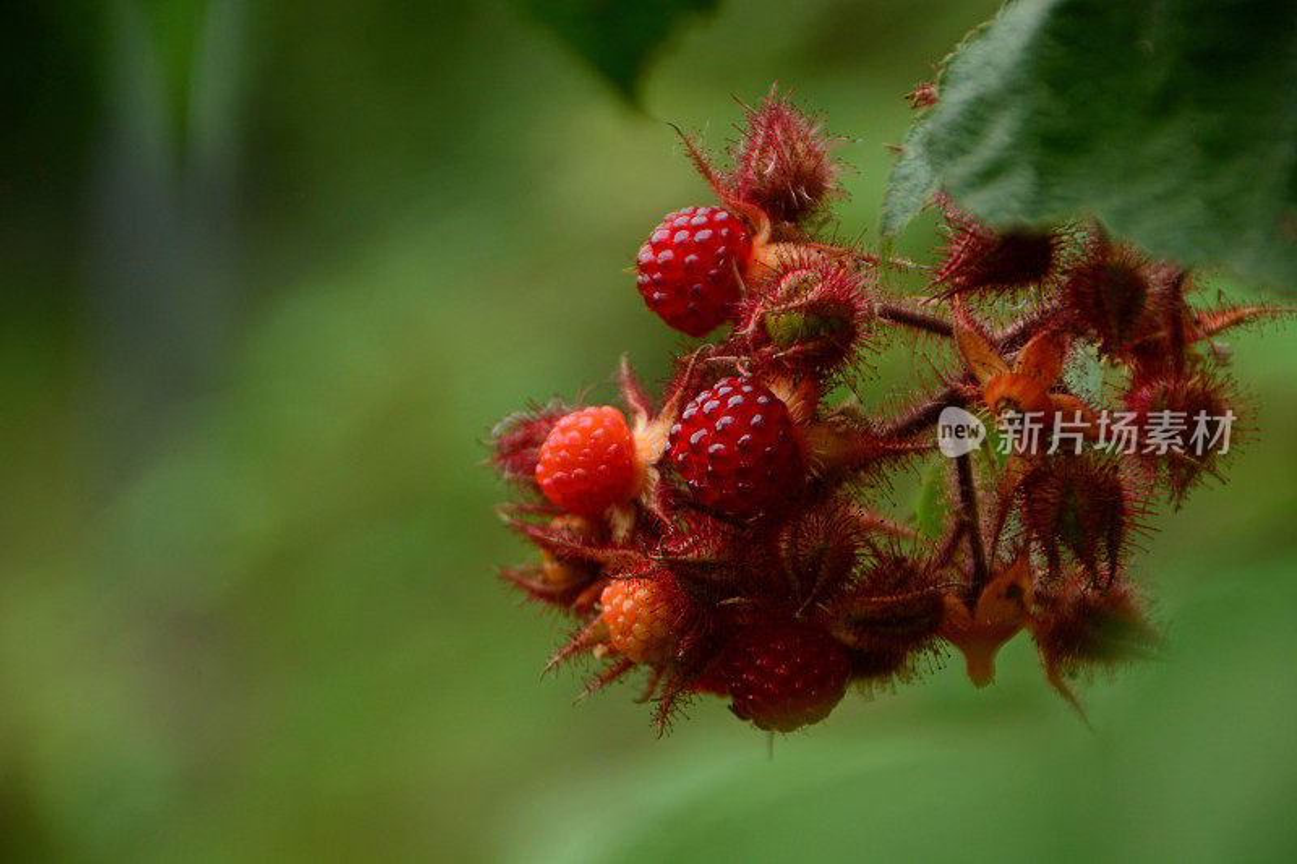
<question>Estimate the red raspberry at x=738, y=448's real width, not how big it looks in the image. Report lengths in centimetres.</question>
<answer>1.1 cm</answer>
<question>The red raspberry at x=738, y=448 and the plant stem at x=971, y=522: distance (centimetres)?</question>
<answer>2.2 cm</answer>
